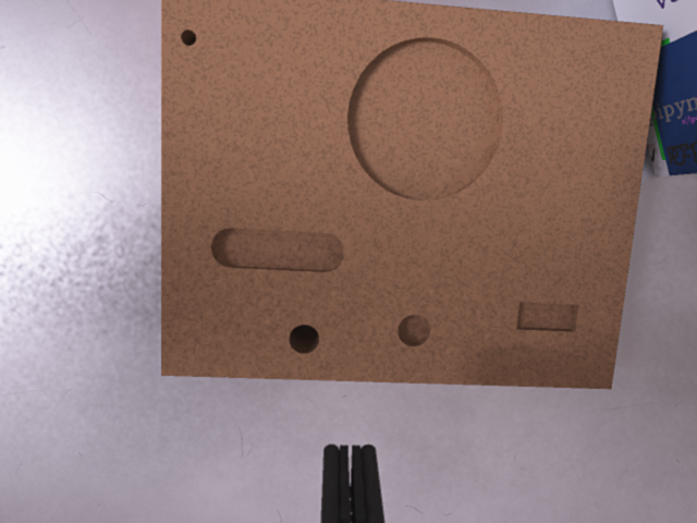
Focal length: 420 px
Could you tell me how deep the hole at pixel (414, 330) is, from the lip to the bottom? Roughly 0.5 cm
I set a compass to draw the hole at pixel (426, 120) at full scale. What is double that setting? Roughly 5.4 cm
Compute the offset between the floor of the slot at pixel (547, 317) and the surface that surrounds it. Roughly 0.4 cm
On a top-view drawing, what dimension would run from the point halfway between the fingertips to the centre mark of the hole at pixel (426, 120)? Roughly 9.6 cm
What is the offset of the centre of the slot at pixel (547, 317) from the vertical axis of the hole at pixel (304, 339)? Roughly 9.0 cm
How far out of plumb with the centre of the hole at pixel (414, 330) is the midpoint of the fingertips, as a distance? Roughly 3.2 cm
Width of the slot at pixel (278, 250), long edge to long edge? Roughly 1.4 cm
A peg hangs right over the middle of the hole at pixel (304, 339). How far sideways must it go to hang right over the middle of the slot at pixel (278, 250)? Roughly 3.3 cm
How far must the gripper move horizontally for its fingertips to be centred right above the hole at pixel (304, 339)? Roughly 2.0 cm
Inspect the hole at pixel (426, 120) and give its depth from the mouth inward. Roughly 0.4 cm
